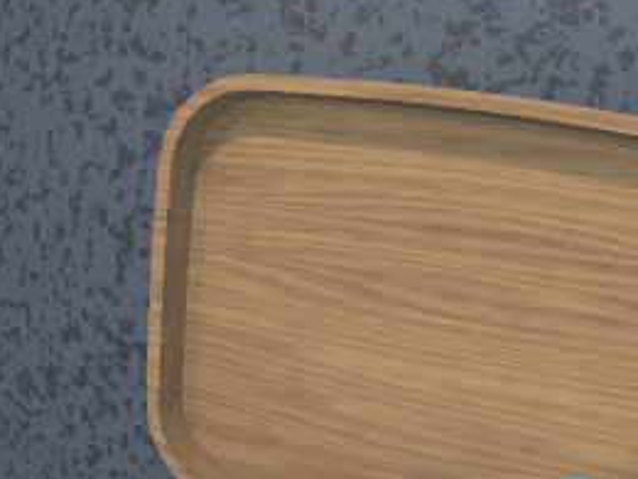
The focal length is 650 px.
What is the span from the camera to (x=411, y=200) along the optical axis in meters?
0.188

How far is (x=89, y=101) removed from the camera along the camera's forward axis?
230 millimetres

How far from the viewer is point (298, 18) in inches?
7.83

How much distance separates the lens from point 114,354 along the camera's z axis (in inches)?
9.28

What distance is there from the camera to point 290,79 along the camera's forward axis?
182 mm

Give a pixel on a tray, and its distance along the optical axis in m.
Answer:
(482, 318), 0.183 m

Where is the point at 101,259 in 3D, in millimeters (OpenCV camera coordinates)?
(-81, 6, 234)

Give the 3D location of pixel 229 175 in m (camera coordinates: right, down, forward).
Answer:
(-0.029, -0.021, 0.208)

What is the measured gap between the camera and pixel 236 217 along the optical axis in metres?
0.208

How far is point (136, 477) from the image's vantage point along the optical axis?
238mm

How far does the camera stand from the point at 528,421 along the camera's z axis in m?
0.180
